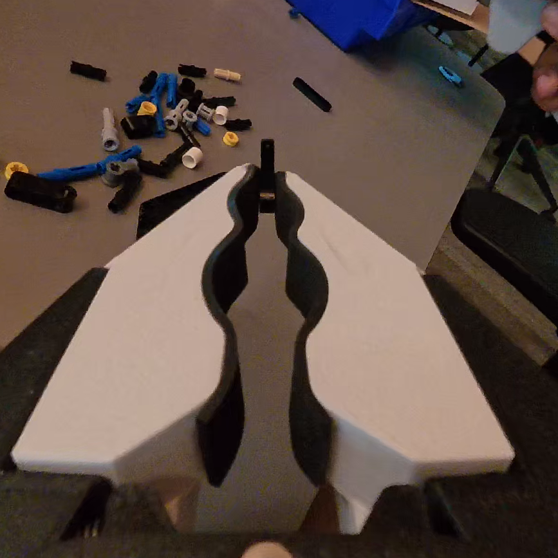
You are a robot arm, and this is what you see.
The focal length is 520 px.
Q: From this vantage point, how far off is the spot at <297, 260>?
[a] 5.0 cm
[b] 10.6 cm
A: b
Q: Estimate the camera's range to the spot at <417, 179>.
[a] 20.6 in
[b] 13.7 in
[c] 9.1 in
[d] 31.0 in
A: b
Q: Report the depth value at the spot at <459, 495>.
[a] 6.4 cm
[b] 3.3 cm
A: a
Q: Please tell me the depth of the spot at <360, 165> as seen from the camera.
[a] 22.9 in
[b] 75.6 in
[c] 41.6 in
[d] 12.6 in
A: d
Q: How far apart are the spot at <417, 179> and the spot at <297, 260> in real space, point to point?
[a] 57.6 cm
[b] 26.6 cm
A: b
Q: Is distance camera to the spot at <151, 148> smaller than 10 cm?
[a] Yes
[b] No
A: b
